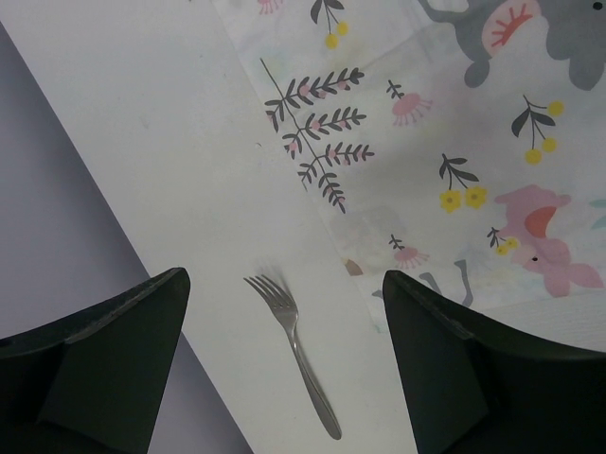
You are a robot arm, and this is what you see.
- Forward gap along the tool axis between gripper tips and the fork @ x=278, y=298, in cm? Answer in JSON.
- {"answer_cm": 8.0}
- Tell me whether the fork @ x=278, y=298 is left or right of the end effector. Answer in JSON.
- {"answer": "left"}
